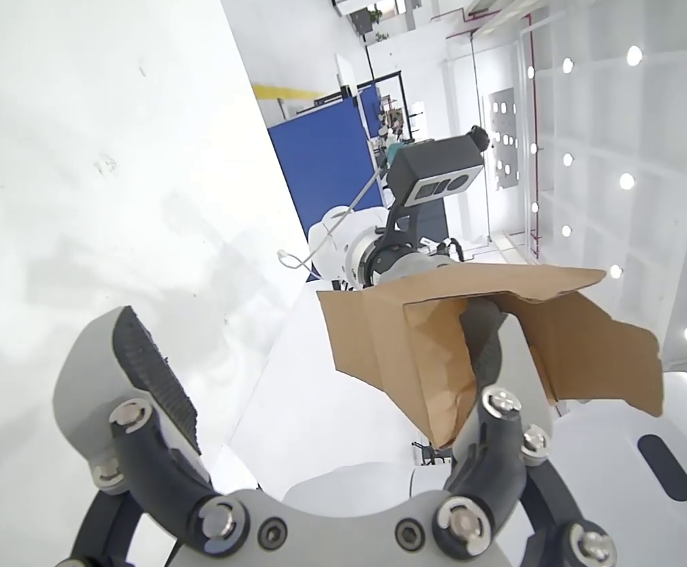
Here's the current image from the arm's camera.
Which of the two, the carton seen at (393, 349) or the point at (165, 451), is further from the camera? The carton seen at (393, 349)
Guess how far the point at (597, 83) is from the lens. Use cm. ~472.9 centimetres
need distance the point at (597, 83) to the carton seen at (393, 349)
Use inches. ~259.6 inches
